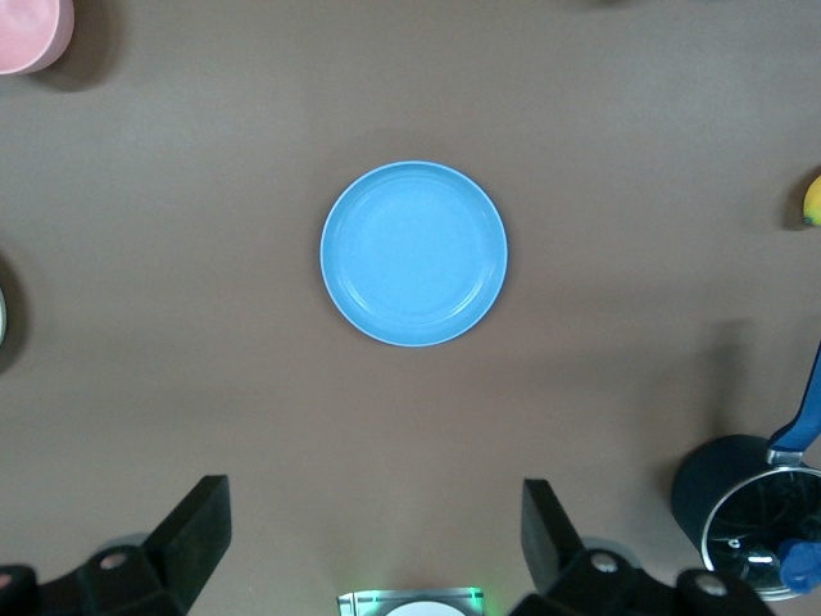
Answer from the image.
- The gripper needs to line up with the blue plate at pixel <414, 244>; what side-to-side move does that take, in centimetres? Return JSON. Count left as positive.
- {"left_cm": -1.6}
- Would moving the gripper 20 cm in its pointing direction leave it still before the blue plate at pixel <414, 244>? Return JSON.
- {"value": true}
